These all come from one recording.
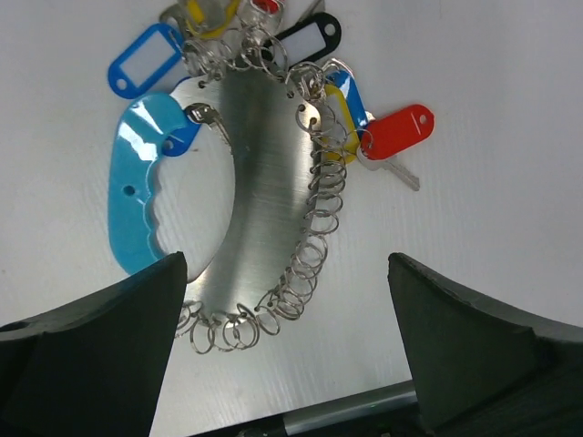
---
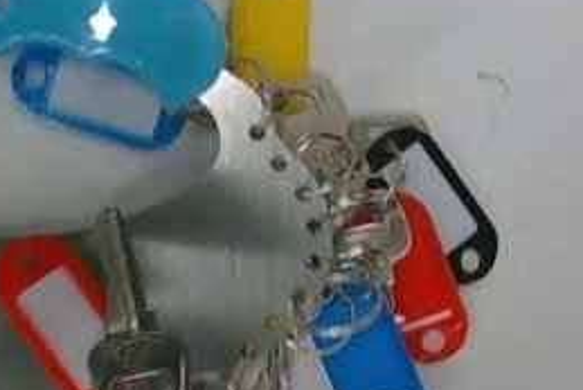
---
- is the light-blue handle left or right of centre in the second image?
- left
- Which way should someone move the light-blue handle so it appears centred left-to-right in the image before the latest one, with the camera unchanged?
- right
